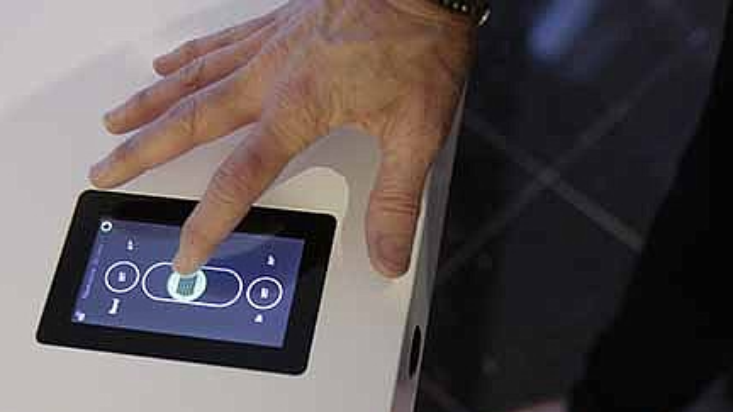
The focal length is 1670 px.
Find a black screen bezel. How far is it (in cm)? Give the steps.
Location: (170, 343)
Edge pixels: (55, 282), (323, 289)
Apparent size = √((323 − 55)² + (289 − 282)²) = 268 px
Real size ≈ 13.9 cm
Distance = focal length × real size / apparent size = 1670 × 13.9 / 268 = 86.6 cm
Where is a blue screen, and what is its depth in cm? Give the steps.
Location: (195, 299)
Edge pixels: (83, 278), (292, 292)
Apparent size = √((292 − 83)² + (292 − 278)²) = 209 px
Real size ≈ 10.9 cm
Distance = focal length × real size / apparent size = 1670 × 10.9 / 209 = 87.1 cm
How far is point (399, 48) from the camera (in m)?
0.915
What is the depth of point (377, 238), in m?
0.857
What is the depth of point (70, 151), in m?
0.911
